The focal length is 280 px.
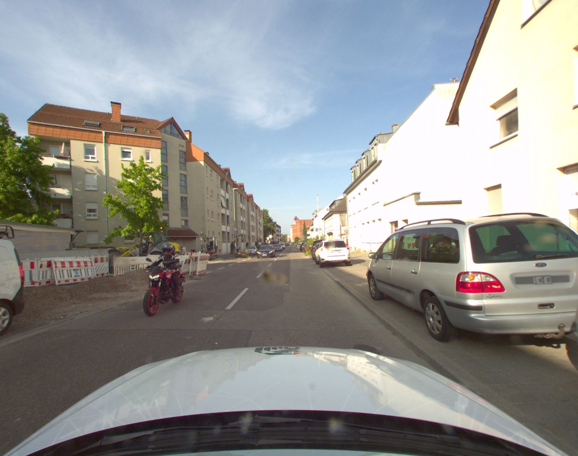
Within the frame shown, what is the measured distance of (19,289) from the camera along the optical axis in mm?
4964

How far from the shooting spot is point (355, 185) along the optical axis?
103 ft

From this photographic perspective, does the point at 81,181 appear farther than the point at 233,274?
Yes

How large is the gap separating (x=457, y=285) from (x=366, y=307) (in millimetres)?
2939

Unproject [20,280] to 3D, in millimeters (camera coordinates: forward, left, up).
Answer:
(5010, 5155, -990)

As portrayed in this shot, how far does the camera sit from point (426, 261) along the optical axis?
4254 mm

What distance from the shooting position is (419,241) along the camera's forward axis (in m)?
4.40

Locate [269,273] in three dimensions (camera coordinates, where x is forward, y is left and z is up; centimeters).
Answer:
(1426, 99, -232)

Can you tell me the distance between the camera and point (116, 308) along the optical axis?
21.5 feet

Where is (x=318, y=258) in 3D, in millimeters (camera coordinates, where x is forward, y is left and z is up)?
(17619, -1860, -1926)

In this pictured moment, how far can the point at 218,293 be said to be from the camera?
331 inches

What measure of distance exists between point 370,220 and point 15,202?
1129 inches

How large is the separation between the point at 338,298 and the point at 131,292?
6.74m

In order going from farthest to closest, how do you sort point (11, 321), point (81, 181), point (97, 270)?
1. point (81, 181)
2. point (97, 270)
3. point (11, 321)

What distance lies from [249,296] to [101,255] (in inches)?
467

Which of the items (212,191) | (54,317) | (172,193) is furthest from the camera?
(212,191)

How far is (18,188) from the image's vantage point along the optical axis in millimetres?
19876

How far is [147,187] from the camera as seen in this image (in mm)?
24728

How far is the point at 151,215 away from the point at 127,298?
776 inches

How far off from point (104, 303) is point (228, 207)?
135ft

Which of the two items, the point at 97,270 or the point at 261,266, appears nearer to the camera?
the point at 97,270

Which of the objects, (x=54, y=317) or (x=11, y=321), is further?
(x=54, y=317)

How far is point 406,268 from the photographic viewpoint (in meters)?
4.81
